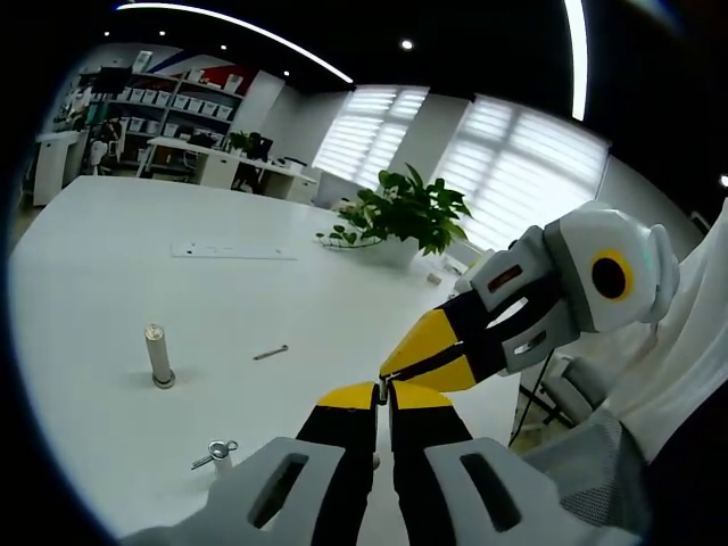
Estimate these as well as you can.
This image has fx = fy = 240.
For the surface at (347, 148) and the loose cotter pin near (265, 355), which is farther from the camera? The surface at (347, 148)
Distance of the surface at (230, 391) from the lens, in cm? 18.9cm
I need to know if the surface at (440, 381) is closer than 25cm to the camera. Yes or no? Yes
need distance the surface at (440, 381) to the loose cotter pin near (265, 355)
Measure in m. 0.223m
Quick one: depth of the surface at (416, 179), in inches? 31.6in
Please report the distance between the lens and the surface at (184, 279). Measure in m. 0.284m
